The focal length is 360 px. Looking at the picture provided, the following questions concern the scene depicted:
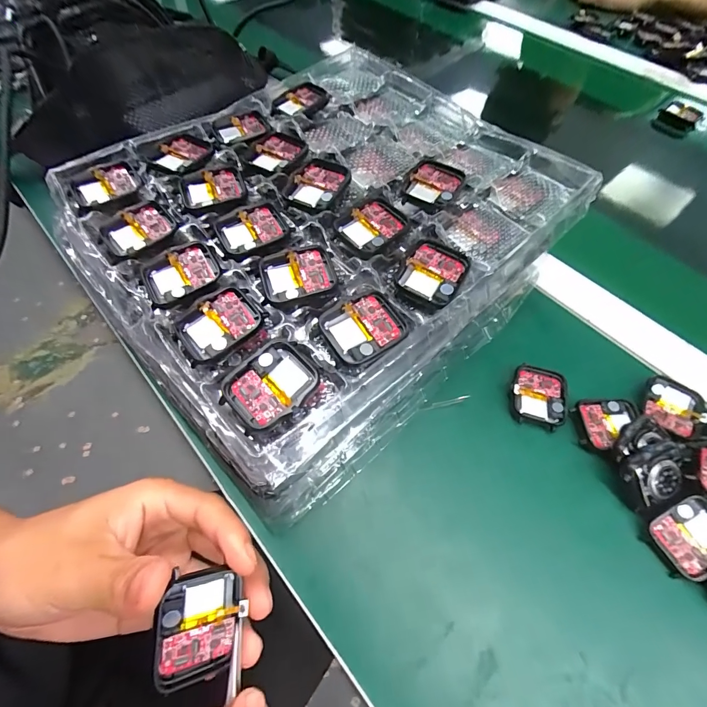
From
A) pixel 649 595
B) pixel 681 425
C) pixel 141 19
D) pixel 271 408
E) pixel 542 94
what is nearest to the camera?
pixel 271 408

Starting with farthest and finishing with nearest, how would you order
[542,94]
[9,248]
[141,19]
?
1. [9,248]
2. [542,94]
3. [141,19]

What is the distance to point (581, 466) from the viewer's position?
24.6 cm

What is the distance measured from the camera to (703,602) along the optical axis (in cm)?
20.6

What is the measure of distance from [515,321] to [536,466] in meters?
0.113

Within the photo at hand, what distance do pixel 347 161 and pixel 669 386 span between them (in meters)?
0.292

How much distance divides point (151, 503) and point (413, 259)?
202mm

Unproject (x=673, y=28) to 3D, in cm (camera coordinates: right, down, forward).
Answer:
(50.9, -51.7, 57.0)

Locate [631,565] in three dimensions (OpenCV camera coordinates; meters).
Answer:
(0.171, 0.130, 0.219)

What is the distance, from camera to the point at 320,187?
248 mm

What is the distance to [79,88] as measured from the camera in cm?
33.2

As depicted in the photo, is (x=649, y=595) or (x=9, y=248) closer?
(x=649, y=595)

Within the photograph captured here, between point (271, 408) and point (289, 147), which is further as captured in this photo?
point (289, 147)

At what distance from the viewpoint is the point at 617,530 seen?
228 millimetres

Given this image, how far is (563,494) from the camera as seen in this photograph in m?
0.242

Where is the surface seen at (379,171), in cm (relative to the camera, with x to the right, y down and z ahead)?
(1.9, -13.7, 26.9)

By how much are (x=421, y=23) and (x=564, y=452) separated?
823 millimetres

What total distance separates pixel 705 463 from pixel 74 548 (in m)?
0.362

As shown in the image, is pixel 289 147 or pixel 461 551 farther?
pixel 289 147

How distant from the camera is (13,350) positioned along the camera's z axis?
3.452 feet

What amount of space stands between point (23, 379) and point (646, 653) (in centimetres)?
137.9

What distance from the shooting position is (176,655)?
154mm

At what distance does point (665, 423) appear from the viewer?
0.253m
